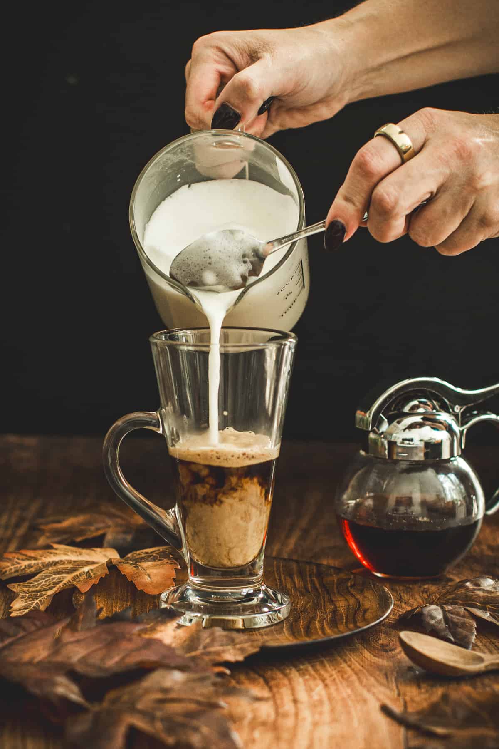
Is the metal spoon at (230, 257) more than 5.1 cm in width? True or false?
false
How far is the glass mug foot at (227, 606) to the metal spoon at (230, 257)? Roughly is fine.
roughly 18 cm
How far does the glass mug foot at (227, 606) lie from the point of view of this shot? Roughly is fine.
Close to 58 cm.
